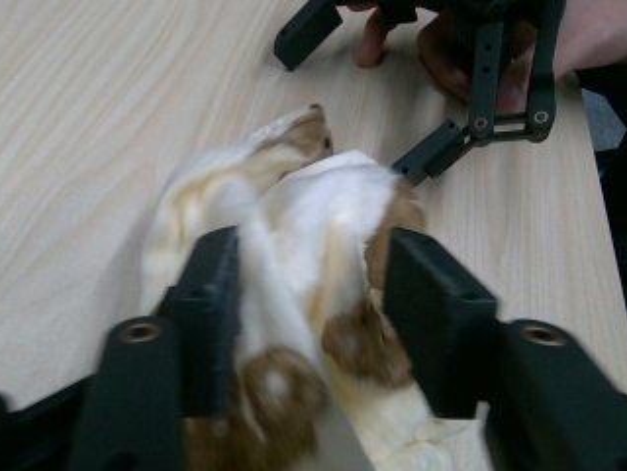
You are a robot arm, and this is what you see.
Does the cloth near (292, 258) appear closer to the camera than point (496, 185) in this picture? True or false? true
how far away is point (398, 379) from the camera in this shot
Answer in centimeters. Relative to the camera, point (398, 379) sits at a depth of 10.0 centimeters.
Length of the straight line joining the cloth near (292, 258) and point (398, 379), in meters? The cloth near (292, 258) and point (398, 379) sit about 0.038 meters from each other.
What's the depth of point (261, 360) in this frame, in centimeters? The camera is separated from point (261, 360) by 9.4 centimeters.
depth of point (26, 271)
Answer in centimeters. In camera coordinates, point (26, 271) has a depth of 15.2 centimeters.
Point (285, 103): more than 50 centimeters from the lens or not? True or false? false
